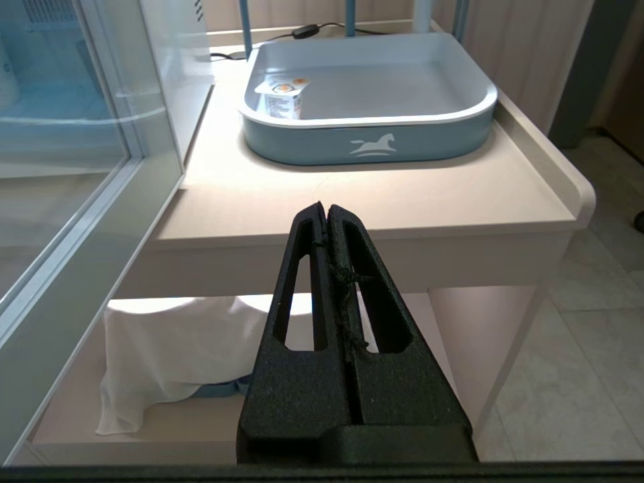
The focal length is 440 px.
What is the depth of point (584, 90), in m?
2.04
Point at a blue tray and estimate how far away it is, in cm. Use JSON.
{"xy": [369, 137], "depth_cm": 52.7}
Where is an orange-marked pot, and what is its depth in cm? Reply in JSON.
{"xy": [283, 97], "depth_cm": 57.8}
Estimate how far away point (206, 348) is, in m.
0.76
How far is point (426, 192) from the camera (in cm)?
49.7
